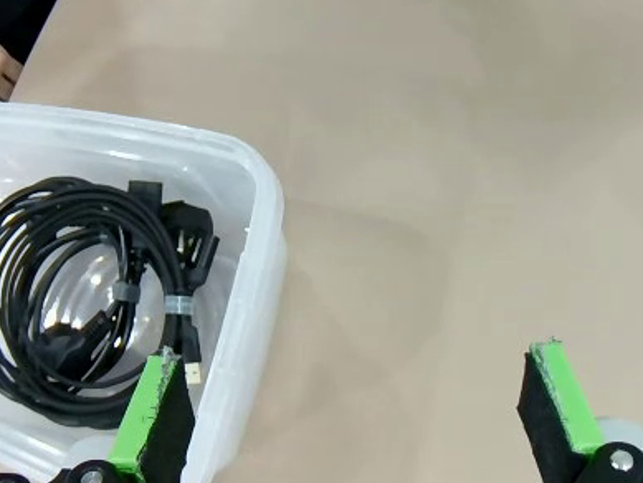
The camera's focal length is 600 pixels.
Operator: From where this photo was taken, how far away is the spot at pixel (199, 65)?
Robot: ~481 mm
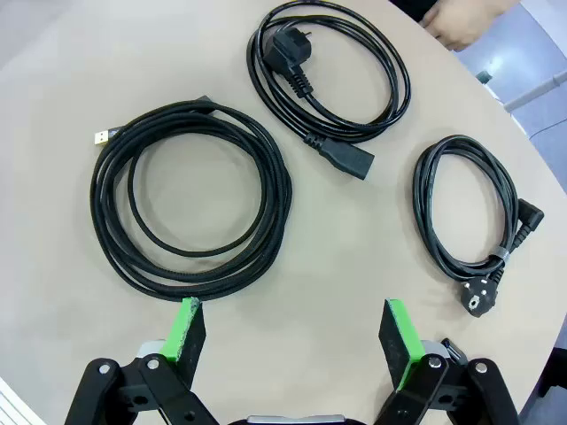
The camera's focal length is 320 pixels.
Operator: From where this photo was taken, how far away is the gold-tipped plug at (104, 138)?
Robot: ~234 mm
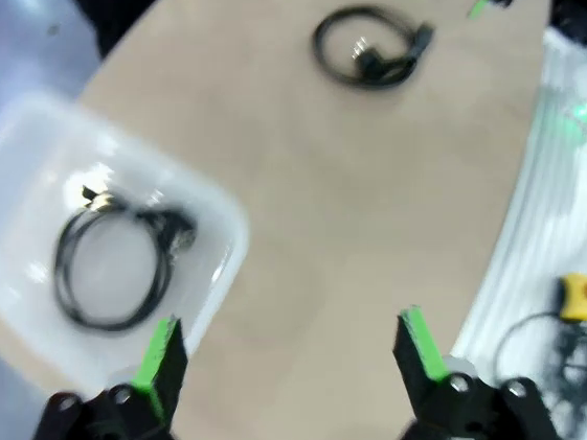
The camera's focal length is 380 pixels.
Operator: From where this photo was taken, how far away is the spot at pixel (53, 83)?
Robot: ~1455 mm
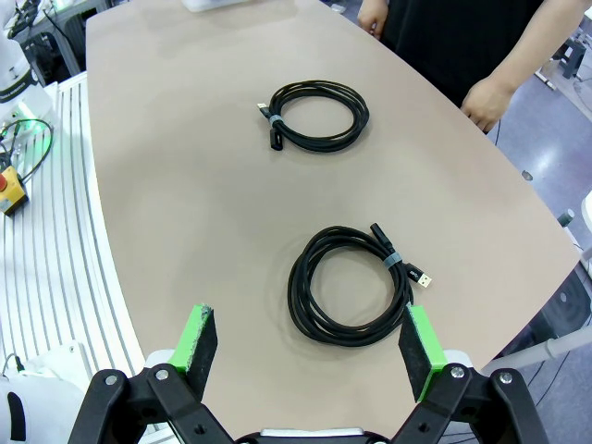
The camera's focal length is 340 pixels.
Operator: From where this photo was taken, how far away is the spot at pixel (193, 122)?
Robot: ~481 mm
